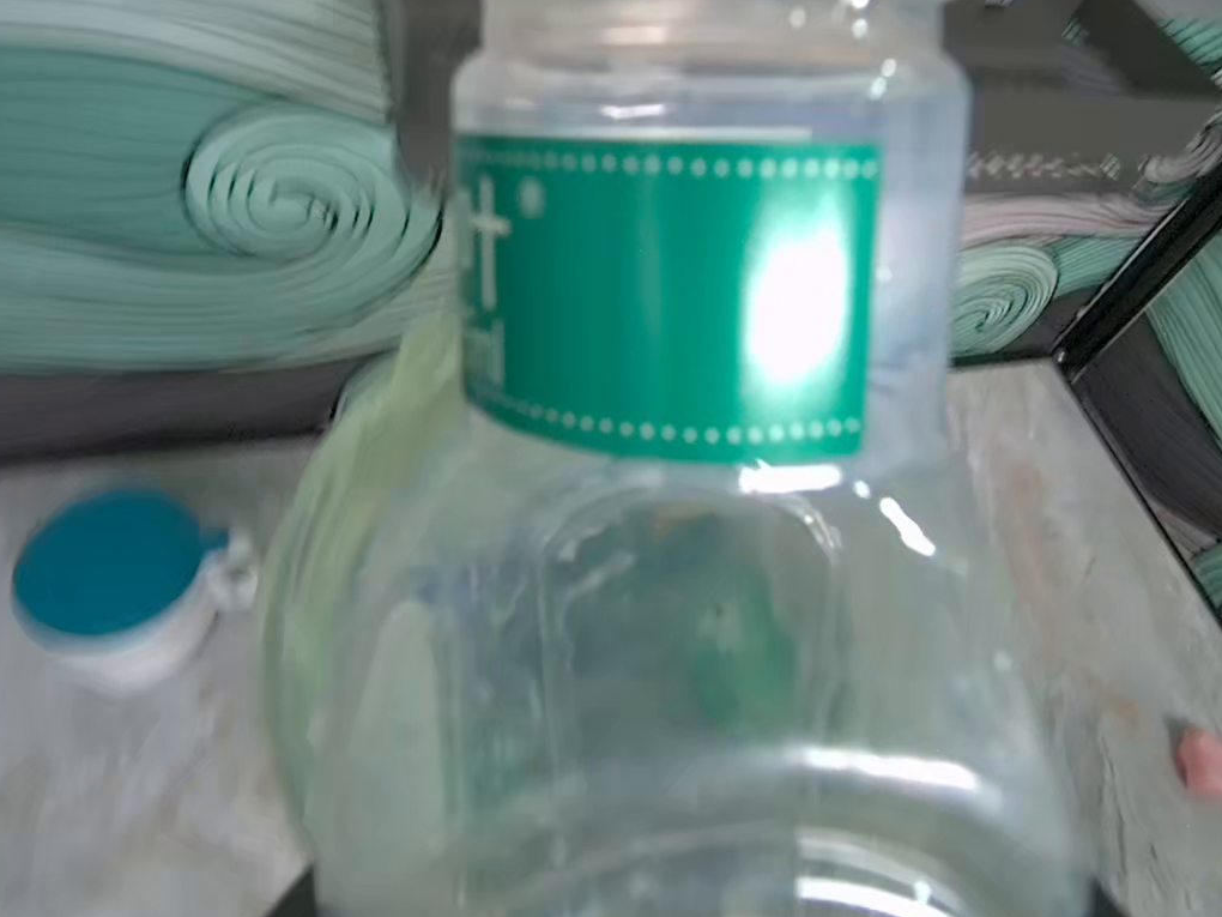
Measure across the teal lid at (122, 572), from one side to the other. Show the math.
Actual size ≈ 7.7 cm
Edges: (63, 510), (161, 614)
Size in pixels = sqrt((161 - 63)^2 + (614 - 510)^2) = 143 px
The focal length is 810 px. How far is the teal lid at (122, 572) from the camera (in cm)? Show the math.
Depth = focal length * actual size / size in pixels = 810 * 7.7 / 143 = 43.6 cm
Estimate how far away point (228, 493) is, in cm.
54.9
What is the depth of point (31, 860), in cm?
41.2
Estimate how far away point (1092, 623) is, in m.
0.67
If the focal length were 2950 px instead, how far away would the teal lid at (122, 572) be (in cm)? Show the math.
Depth = focal length * actual size / size in pixels = 2950 * 7.7 / 143 = 158.8 cm
